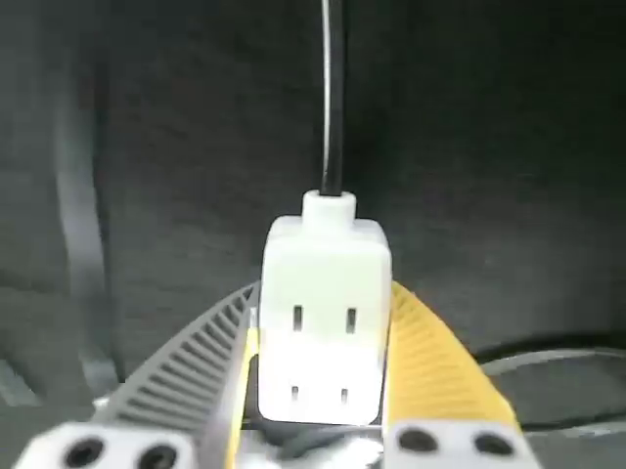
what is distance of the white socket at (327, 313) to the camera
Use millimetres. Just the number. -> 110
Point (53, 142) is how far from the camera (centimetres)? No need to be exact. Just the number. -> 15
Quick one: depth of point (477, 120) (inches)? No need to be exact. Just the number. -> 5
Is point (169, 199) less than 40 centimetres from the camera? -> Yes
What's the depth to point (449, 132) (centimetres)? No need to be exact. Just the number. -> 13
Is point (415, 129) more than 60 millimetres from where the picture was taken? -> Yes
